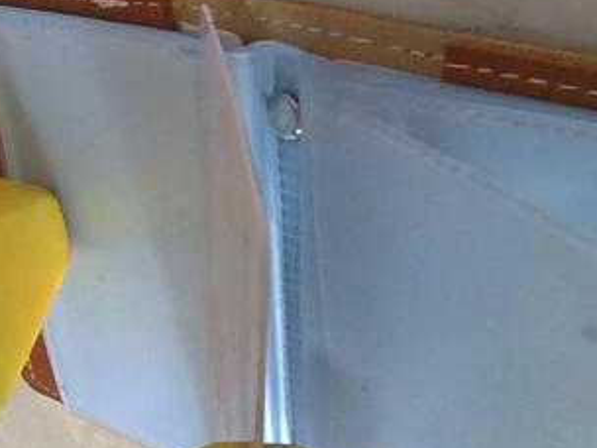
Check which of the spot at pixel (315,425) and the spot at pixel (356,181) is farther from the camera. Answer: The spot at pixel (315,425).
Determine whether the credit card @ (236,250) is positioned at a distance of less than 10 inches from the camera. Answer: Yes.
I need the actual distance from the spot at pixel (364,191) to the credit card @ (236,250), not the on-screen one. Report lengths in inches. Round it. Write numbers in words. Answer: One inch.
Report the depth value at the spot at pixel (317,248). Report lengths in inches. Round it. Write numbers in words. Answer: Four inches.
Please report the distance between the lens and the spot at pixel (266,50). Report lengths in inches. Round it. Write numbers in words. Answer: Four inches.
